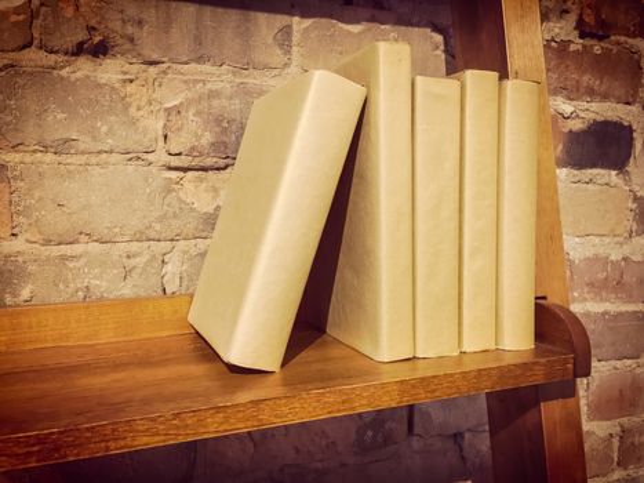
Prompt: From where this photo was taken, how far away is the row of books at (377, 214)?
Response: Around 57.5 cm.

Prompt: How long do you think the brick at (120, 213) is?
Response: 18.5 cm or so.

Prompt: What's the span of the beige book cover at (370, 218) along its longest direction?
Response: It comes to about 23.1 cm.

